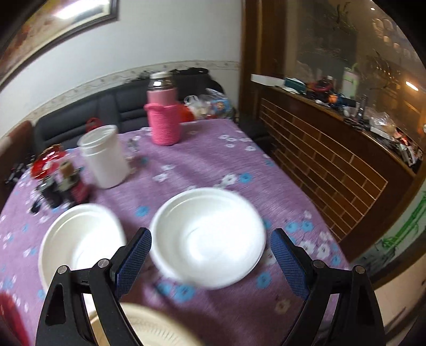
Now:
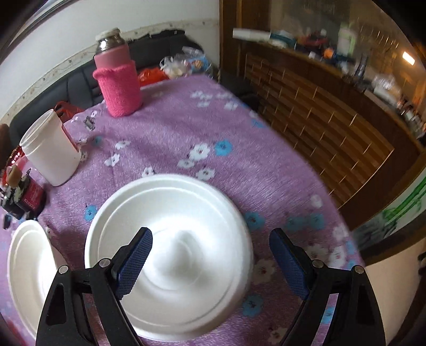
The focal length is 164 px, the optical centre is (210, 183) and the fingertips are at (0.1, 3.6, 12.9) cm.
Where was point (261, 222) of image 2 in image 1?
[269, 225]
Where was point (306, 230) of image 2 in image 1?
[299, 231]
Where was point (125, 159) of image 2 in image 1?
[171, 178]
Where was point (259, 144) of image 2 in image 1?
[270, 177]
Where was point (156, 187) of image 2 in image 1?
[203, 195]
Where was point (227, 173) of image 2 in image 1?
[248, 194]
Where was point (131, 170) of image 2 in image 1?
[177, 186]
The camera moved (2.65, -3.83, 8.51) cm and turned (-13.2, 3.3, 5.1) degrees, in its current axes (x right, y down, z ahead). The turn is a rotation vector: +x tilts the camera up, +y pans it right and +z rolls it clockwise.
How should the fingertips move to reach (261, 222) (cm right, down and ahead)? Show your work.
In image 1: (269, 225)
Lens distortion: small
With the camera's turn undone = (269, 225) rotated by (13.2, -3.3, -5.1) degrees = (259, 181)
Disparity in y = 181 − 222 = -41 px
Pixels from centre = 181 − 183 = -2 px
Depth = (focal length × move down − pixels from centre × move ahead) ÷ disparity = (164 × (-3.83) − (-2) × 8.51) ÷ (-41) = (-628.12 − (-17.02)) ÷ (-41) = -611.1 ÷ (-41) = 14.9 cm
Right of the camera ≈ 4.9 cm
Down from the camera ≈ 3.7 cm
From the fingertips = (right, down, depth) − fingertips = (4.9, 3.7, 14.9) − (0.1, 3.6, 12.9) = (4.8, 0.1, 2.0) cm
If I closed now, would that point be between the fingertips? no
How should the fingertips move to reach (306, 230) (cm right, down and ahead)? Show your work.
In image 1: (299, 231)
Lens distortion: significant, but it mostly cancels in the depth
With the camera's turn undone = (299, 231) rotated by (13.2, -3.3, -5.1) degrees = (286, 184)
Disparity in y = 184 − 230 = -46 px
Pixels from centre = 184 − 183 = 1 px
Depth = (focal length × move down − pixels from centre × move ahead) ÷ disparity = (164 × (-3.83) − 1 × 8.51) ÷ (-46) = (-628.12 − 8.51) ÷ (-46) = -636.63 ÷ (-46) = 13.8 cm
Right of the camera ≈ 9.6 cm
Down from the camera ≈ 4.7 cm
From the fingertips = (right, down, depth) − fingertips = (9.6, 4.7, 13.8) − (0.1, 3.6, 12.9) = (9.5, 1.1, 0.9) cm
If I closed now, would that point be between the fingertips? no
